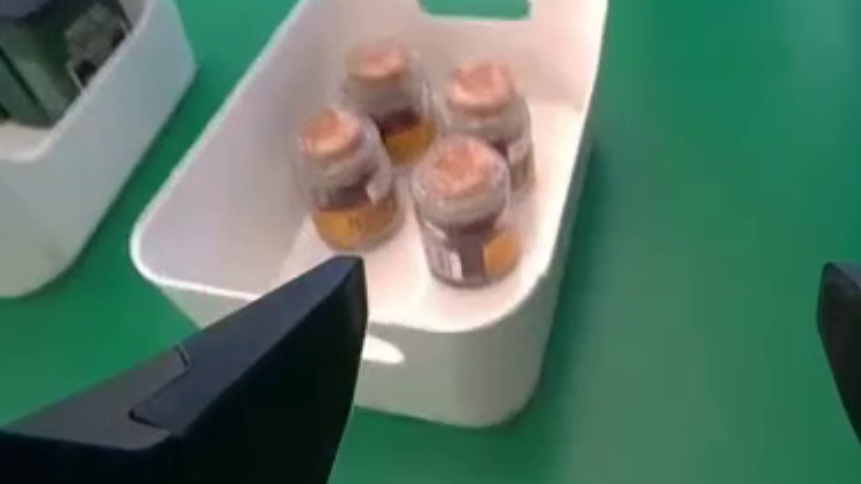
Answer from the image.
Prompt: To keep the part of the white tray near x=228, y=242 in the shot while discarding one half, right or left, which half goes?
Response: right

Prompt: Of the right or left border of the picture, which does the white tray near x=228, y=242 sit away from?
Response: right

